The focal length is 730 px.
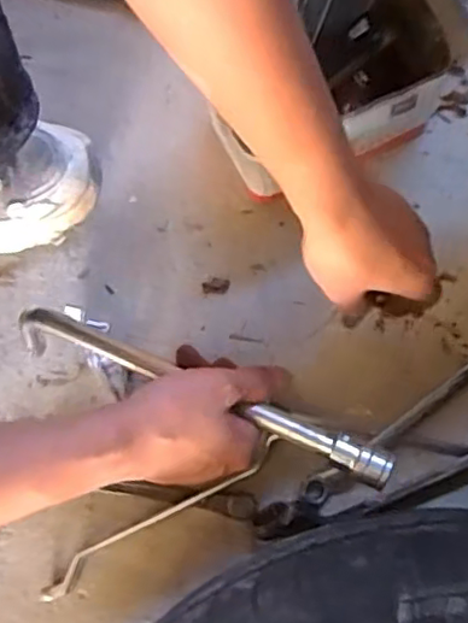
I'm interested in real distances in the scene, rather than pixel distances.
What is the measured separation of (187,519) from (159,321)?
0.158 m

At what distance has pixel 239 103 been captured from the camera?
0.335m

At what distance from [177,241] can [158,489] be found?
20.1cm

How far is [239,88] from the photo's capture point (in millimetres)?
329

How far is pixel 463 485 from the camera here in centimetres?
54.4

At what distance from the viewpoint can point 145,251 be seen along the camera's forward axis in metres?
0.605

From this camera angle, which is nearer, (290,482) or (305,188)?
(305,188)

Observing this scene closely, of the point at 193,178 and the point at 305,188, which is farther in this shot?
the point at 193,178

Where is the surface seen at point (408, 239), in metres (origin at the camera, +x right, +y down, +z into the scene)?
(0.105, -0.044, 0.430)

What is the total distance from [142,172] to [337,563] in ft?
1.196

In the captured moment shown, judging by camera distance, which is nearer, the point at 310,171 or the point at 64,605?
the point at 310,171

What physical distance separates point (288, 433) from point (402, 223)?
149mm

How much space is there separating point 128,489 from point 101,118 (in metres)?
0.313

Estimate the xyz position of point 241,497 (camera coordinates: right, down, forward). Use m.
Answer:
(0.006, 0.142, 0.556)

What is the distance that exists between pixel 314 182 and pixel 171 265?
0.264 metres

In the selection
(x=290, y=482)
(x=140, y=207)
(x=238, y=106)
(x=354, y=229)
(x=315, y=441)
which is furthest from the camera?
(x=140, y=207)

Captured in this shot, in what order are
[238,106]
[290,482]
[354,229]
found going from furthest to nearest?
[290,482] > [354,229] > [238,106]

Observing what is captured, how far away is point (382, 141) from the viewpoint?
57.8cm

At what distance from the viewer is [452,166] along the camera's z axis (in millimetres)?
597

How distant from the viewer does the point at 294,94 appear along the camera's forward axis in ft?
1.101

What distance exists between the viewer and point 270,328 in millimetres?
587

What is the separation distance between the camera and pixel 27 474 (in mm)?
384

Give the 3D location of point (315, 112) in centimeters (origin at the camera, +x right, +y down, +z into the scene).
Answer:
(3.9, -9.6, 34.7)
